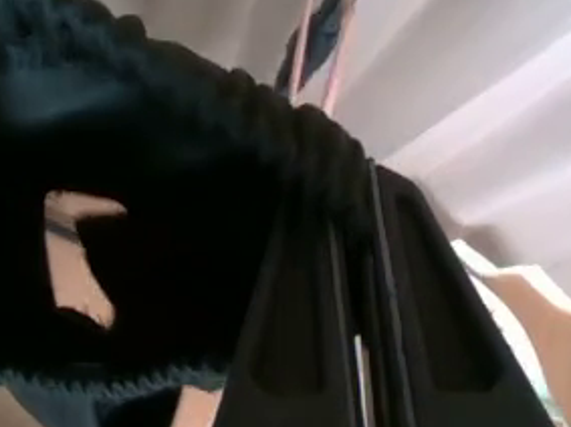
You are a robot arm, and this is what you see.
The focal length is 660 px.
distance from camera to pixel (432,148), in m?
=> 1.045 m
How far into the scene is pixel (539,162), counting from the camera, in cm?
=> 94.7 cm
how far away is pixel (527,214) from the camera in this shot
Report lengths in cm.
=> 111.5 cm
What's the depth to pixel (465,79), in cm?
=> 84.4 cm
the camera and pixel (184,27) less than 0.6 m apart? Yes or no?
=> no
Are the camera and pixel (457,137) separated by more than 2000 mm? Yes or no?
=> no
